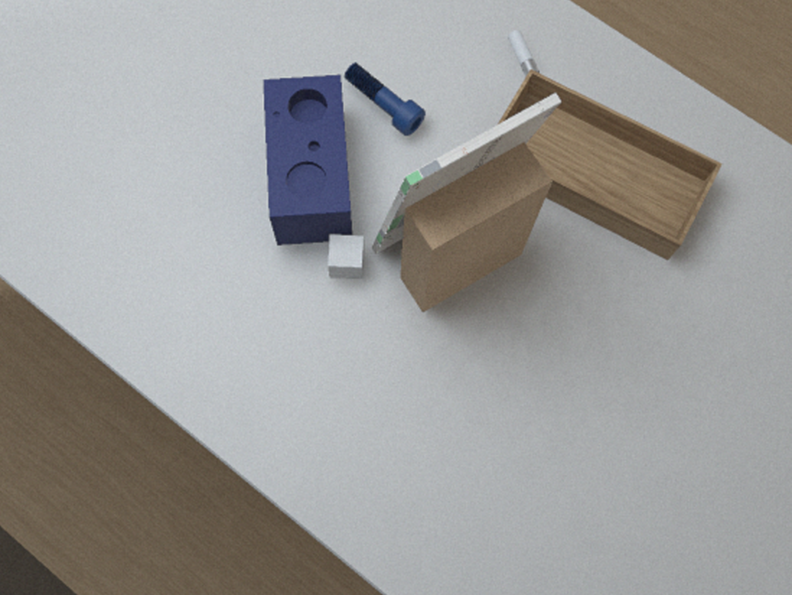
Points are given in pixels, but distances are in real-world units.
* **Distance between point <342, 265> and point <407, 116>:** 16.1 cm
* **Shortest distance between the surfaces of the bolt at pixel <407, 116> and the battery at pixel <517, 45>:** 11.1 cm
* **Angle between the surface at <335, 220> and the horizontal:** 89 degrees
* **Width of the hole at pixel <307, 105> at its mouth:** 3.6 cm
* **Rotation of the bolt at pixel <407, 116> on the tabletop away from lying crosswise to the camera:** 42 degrees
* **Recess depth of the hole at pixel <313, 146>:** 0.8 cm
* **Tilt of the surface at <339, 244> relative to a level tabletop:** 0 degrees
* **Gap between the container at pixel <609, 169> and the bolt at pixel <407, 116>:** 6.8 cm
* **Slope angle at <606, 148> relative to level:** 0 degrees
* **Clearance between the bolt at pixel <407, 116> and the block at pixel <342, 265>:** 11.8 cm
